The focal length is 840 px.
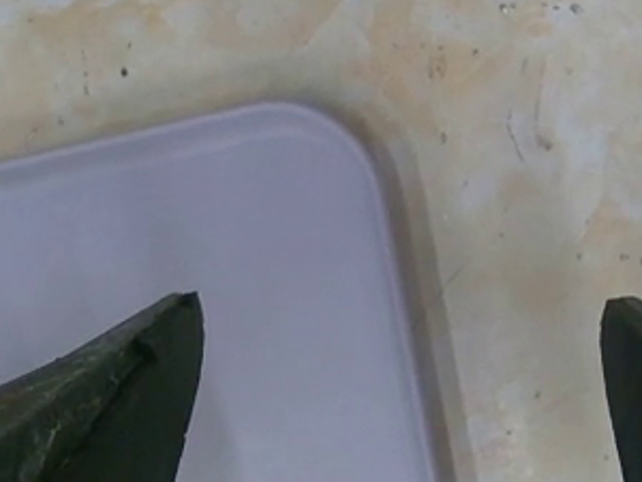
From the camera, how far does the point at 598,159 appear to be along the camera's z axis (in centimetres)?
23.5

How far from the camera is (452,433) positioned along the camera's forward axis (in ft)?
0.830

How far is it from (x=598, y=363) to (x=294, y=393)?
9.4cm

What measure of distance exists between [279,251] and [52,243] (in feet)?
0.267

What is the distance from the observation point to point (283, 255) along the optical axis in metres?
0.266

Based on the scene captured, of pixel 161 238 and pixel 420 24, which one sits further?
pixel 161 238

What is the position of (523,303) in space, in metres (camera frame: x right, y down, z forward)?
(0.060, 0.018, 0.244)

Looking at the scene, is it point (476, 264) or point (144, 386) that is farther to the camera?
point (476, 264)

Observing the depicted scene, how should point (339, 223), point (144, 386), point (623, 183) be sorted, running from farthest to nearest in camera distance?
point (339, 223)
point (623, 183)
point (144, 386)

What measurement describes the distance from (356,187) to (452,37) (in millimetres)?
54

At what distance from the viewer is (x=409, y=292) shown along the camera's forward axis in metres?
0.255

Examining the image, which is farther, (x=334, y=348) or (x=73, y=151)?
(x=73, y=151)

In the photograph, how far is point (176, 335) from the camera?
14.4 cm

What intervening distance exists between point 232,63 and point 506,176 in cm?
9.5

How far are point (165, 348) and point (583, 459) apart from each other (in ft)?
0.500

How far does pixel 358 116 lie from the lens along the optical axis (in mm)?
258

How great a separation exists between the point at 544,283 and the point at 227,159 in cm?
10.6

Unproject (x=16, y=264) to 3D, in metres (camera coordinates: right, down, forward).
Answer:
(-0.102, 0.008, 0.298)

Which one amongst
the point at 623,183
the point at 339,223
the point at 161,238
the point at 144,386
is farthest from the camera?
the point at 161,238

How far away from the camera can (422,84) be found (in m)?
0.251

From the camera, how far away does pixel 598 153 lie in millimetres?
235

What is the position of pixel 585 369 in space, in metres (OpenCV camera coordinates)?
(0.077, 0.038, 0.239)

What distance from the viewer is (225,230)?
0.272 m
